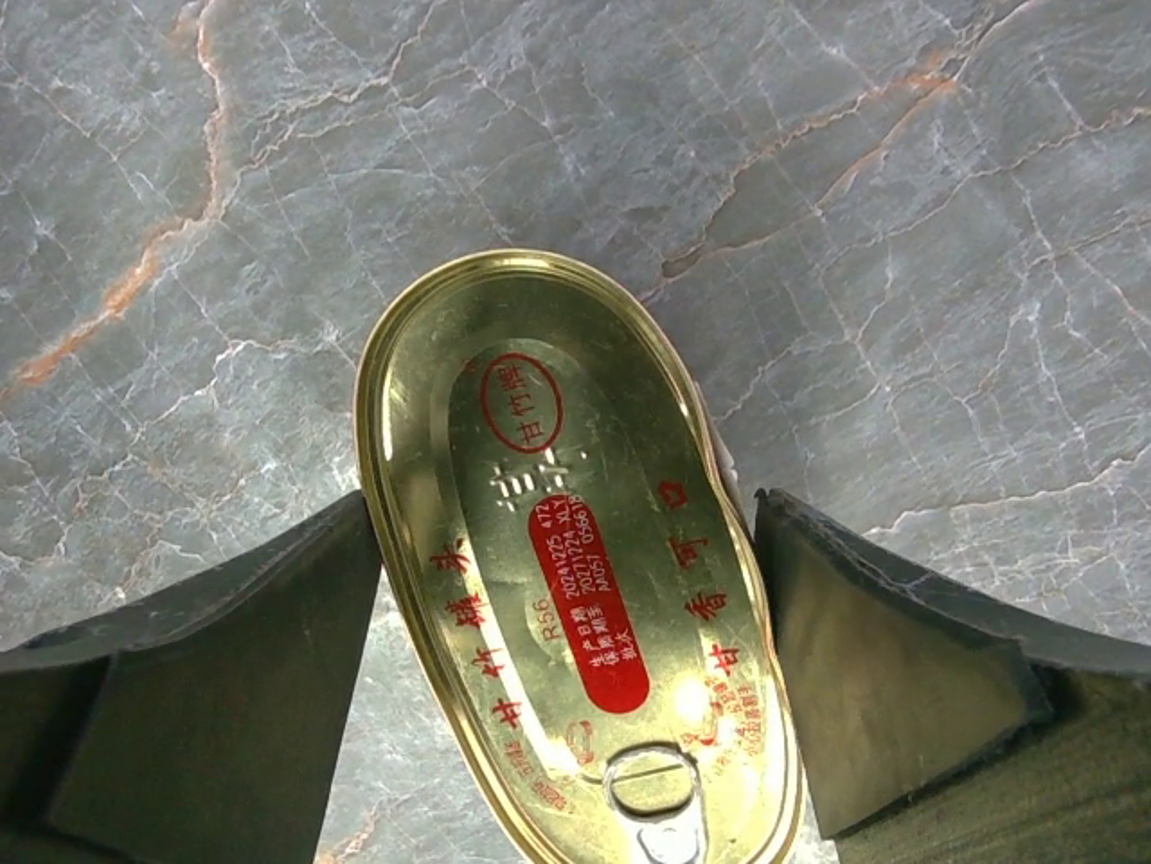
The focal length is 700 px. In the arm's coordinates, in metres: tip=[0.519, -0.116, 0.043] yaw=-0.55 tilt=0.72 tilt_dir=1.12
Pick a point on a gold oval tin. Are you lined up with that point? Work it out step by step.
Gold oval tin: pixel (569, 558)
Going straight down, the gripper lands at: (566, 513)
Offset right in the picture ≈ 0.001 m
Offset up in the picture ≈ -0.008 m
Picture right, in the arm's axes = (cos(yaw), sin(yaw)) = (cos(-0.55), sin(-0.55)) = (0.853, -0.523)
Picture up, in the arm's axes = (-sin(yaw), cos(yaw)) = (0.523, 0.853)
Move = offset right · picture right + offset up · picture up = 0.001 · (0.853, -0.523) + (-0.008) · (0.523, 0.853) = (-0.003, -0.007) m
Goal = tip + move = (0.519, -0.116) + (-0.003, -0.007) = (0.516, -0.123) m
Length of the move = √((-0.003)² + (-0.007)²) = 0.008 m
Lined up (within 0.02 m)? 0.008 < 0.02, so yes
